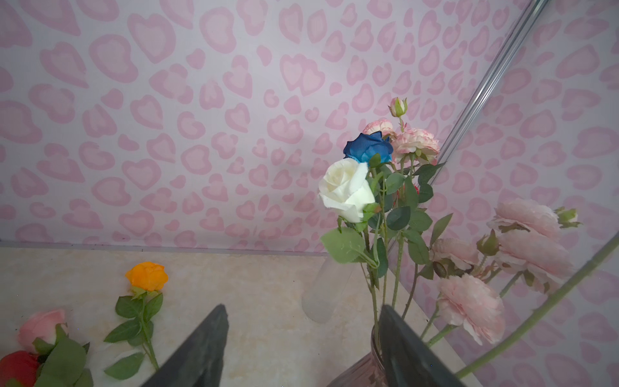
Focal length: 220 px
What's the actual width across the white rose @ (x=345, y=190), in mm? 51
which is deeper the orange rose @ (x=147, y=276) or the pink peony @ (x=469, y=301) orange rose
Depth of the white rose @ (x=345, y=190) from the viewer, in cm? 18.9
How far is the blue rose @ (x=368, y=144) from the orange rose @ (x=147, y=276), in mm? 491
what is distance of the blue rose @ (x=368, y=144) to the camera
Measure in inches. 12.1
